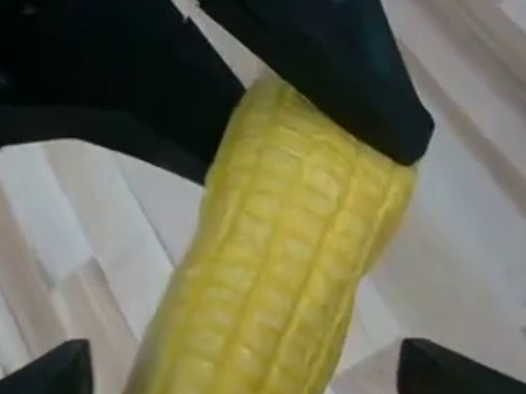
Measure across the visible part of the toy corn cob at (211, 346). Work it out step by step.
Actual size ≈ 3.1 cm
Opposite edges: (153, 321), (320, 393)
Size in pixels = √((320 − 153)² + (393 − 321)²) = 182 px
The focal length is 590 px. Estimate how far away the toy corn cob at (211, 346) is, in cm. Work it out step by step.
Depth = focal length × actual size ÷ size in pixels = 590 × 3.1 ÷ 182 = 10.0 cm
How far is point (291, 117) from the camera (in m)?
0.11
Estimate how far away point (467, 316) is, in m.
0.28
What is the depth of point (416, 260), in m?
0.29
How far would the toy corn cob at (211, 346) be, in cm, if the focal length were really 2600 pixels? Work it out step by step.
Depth = focal length × actual size ÷ size in pixels = 2600 × 3.1 ÷ 182 = 44.3 cm
